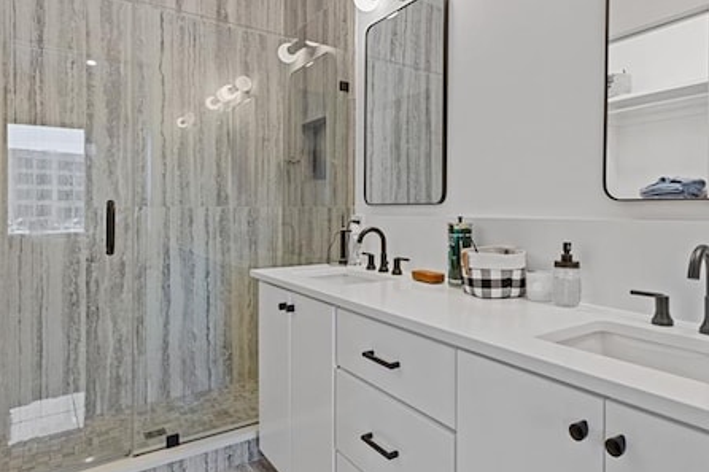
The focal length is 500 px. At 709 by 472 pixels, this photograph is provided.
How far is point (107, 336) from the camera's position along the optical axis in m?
2.41

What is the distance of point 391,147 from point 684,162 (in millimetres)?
1209

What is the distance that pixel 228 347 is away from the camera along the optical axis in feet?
8.57

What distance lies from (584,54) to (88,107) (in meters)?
2.08

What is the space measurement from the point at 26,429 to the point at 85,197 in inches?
39.6

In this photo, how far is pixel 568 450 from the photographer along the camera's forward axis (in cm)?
82

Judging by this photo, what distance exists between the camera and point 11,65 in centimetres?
223

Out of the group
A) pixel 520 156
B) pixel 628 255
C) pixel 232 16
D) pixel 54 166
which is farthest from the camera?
pixel 232 16

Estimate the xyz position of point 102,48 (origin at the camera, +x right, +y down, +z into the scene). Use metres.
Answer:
(-1.13, -0.85, 2.30)

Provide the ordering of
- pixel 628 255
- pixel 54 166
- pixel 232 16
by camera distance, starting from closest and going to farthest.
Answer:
pixel 628 255
pixel 54 166
pixel 232 16

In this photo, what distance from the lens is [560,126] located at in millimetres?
1371

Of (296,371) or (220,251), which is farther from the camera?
(220,251)

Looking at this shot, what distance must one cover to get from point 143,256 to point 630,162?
81.8 inches

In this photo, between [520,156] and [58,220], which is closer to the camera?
[520,156]

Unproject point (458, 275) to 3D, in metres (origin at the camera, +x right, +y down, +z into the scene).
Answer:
(0.35, 0.13, 1.64)

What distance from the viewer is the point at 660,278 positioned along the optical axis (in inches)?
44.2

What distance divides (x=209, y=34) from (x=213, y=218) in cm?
92

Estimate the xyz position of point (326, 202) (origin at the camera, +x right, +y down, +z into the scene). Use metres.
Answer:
(-0.14, -0.17, 2.54)

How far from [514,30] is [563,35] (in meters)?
0.19

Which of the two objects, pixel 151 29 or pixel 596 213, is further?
pixel 151 29

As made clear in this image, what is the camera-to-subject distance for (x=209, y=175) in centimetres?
254

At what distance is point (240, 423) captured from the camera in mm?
2375

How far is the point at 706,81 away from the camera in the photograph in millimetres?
1033
